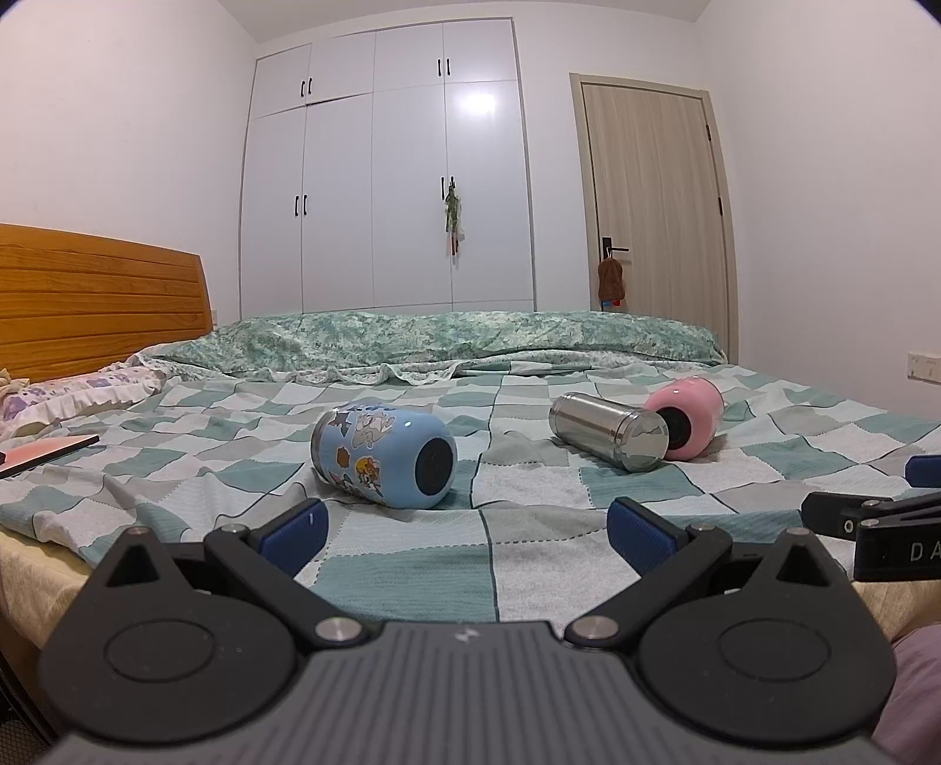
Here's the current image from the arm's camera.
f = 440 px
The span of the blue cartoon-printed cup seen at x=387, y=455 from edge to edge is 3 inches.
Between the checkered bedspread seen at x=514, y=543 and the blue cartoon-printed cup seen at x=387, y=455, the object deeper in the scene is the blue cartoon-printed cup.
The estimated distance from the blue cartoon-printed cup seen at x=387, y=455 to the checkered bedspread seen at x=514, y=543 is 5 inches.
